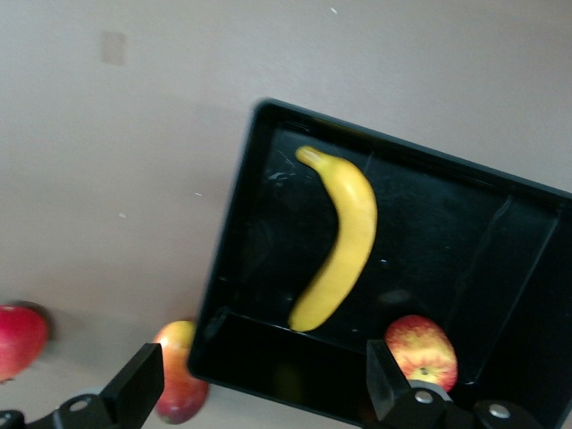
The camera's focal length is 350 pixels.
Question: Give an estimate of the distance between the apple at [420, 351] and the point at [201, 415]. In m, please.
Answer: ~0.285 m.

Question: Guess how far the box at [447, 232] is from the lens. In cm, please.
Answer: ~35.8 cm.

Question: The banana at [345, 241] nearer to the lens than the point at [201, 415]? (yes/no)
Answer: Yes.

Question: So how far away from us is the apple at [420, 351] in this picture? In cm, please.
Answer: ~32.1 cm.

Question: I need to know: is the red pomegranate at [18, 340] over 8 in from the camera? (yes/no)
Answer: Yes.

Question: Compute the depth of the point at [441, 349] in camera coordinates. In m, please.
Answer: ~0.321 m.

